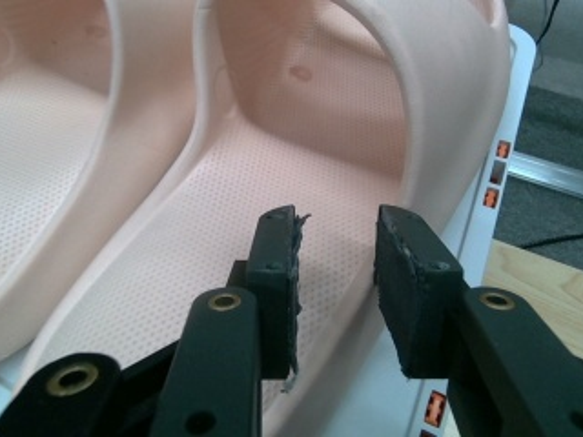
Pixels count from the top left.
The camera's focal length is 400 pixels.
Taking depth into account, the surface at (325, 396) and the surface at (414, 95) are 9 cm apart.
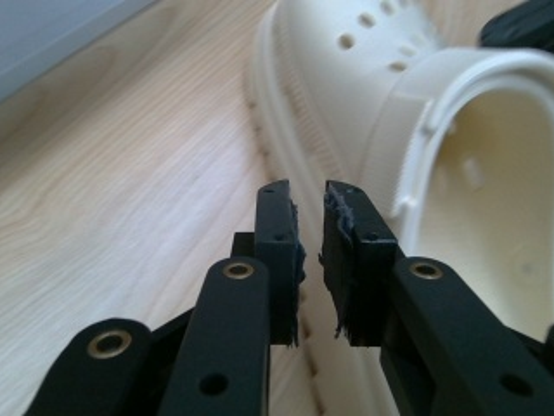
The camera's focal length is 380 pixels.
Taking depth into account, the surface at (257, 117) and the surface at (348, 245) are 14 cm apart.
